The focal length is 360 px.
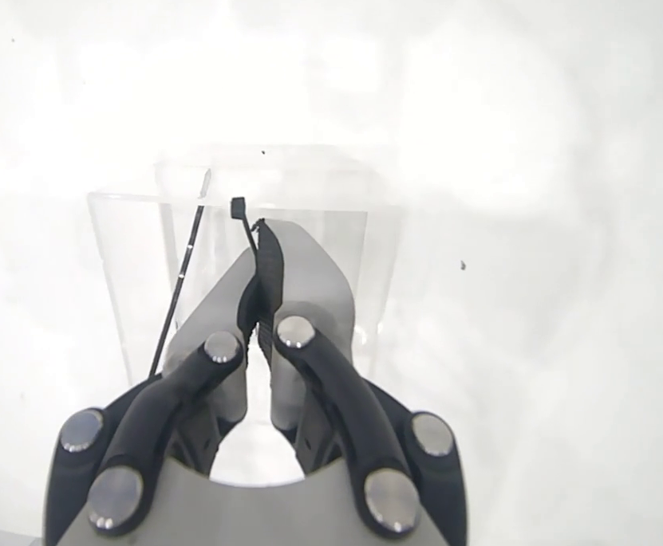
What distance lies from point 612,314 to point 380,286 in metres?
0.094

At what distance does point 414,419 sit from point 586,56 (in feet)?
0.399

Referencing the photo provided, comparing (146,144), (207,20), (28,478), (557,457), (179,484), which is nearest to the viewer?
(179,484)

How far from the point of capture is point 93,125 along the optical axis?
0.408 ft

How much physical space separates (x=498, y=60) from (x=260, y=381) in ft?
0.570

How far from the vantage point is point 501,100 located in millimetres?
122

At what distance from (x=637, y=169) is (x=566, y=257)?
3.6cm

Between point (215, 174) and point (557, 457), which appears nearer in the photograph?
point (215, 174)

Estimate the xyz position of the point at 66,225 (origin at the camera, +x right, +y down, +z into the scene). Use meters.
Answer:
(-0.123, -0.022, 0.147)

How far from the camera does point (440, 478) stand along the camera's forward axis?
0.071m

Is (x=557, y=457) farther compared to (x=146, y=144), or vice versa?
(x=557, y=457)

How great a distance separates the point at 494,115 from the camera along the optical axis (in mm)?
124

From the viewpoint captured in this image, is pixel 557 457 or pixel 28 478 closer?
pixel 557 457

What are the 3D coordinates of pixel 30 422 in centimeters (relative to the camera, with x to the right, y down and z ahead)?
(-20.1, 10.0, 22.1)

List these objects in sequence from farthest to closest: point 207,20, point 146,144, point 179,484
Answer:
1. point 146,144
2. point 207,20
3. point 179,484

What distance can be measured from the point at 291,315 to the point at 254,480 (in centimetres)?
19.0

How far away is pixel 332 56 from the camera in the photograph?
0.374 feet

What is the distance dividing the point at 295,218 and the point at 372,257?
36mm

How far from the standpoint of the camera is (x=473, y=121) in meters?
0.125

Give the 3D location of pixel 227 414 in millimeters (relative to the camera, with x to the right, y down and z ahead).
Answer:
(-26, 35, 89)

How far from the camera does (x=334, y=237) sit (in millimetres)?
148

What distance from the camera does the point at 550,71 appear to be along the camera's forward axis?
11.8 cm

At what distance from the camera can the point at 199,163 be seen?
13.3cm
